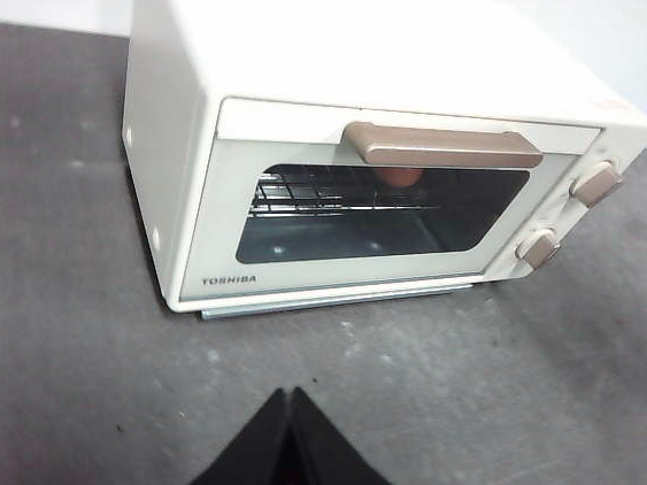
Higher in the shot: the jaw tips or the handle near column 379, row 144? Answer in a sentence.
The handle near column 379, row 144 is higher in the shot.

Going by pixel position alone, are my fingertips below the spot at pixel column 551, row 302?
Yes.

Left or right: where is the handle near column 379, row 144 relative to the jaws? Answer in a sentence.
I'd say right.

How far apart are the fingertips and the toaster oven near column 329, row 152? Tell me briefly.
About 0.214 m straight-line.

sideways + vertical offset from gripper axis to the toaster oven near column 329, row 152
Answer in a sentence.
Move the gripper 0.022 m right and 0.032 m up.

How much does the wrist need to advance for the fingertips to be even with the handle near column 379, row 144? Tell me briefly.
0.189 m ahead.

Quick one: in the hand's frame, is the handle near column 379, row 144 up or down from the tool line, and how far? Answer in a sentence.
Go 0.039 m up.

